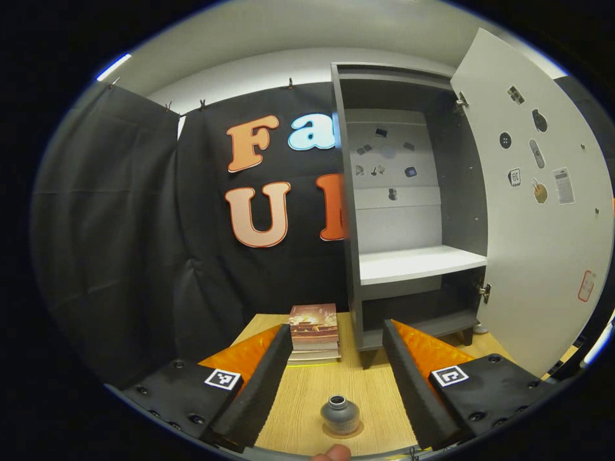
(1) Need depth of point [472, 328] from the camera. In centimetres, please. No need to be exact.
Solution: 39 cm
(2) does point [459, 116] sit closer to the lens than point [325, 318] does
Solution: yes
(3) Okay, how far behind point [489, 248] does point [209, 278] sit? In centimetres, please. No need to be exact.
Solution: 60 cm
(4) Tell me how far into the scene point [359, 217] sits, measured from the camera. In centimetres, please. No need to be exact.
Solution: 70 cm
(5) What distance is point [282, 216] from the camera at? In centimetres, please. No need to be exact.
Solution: 92 cm
